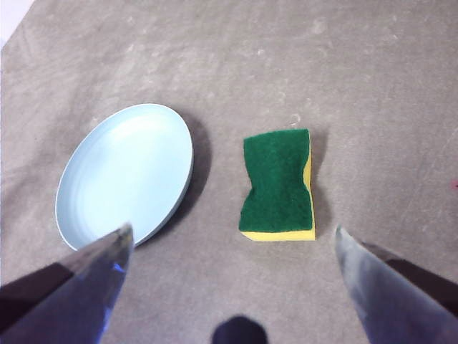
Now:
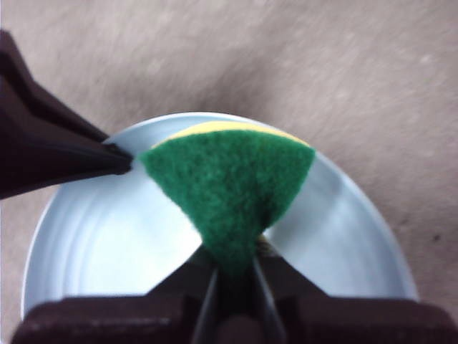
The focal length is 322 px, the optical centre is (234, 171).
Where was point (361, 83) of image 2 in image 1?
[220, 84]
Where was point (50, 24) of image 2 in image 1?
[28, 120]
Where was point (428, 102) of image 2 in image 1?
[262, 80]
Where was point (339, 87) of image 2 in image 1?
[207, 91]
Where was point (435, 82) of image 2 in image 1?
[266, 64]
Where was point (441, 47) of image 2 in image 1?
[268, 41]
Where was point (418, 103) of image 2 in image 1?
[256, 83]
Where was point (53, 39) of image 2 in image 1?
[30, 129]
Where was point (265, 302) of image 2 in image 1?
on the gripper
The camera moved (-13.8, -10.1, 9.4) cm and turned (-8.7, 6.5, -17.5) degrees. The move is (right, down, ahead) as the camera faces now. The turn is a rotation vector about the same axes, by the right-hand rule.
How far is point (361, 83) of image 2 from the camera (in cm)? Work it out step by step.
In image 1: (220, 84)
Lens distortion: small
With the camera's turn undone = (220, 84) rotated by (8.7, -6.5, 17.5) degrees = (218, 23)
Parallax in x = 218 − 361 = -143 px
Pixels from centre = 218 − 234 = -16 px
Depth = (focal length × move right − pixels from centre × move ahead) ÷ parallax = (322 × (-13.8) − (-16) × 9.4) ÷ (-143) = (-4443.6 − (-150.4)) ÷ (-143) = -4293.2 ÷ (-143) = 30.0 cm
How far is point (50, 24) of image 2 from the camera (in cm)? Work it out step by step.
In image 1: (28, 120)
Lens distortion: small
With the camera's turn undone = (28, 120) rotated by (8.7, -6.5, 17.5) degrees = (-3, -13)
Parallax in x = -3 − 50 = -53 px
Pixels from centre = -3 − 234 = -237 px
Depth = (focal length × move right − pixels from centre × move ahead) ÷ parallax = (322 × (-13.8) − (-237) × 9.4) ÷ (-53) = (-4443.6 − (-2227.8)) ÷ (-53) = -2215.8 ÷ (-53) = 41.8 cm
